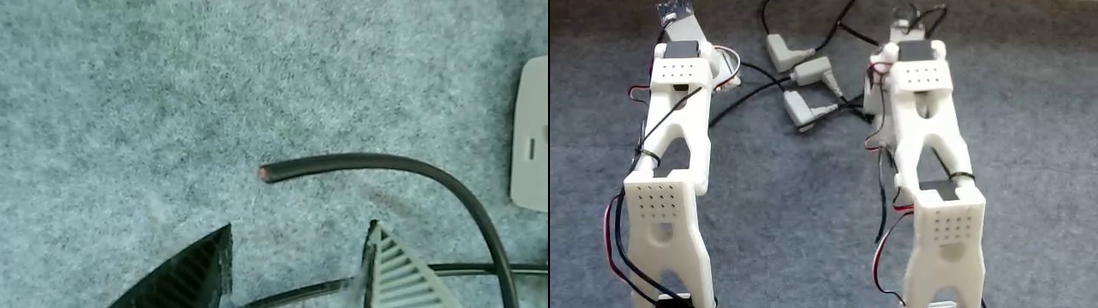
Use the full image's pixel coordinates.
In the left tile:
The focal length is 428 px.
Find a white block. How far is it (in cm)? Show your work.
Pixel: (536, 136)
Opposite edges: (534, 58), (534, 209)
Span in pixels = 209 - 58 = 151 px
True span ≈ 4.8 cm
Distance = focal length * true span / span in pixels = 428 * 4.8 / 151 = 13.6 cm
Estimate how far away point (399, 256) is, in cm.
11.2
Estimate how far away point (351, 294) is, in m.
0.145
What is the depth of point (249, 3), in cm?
13.0
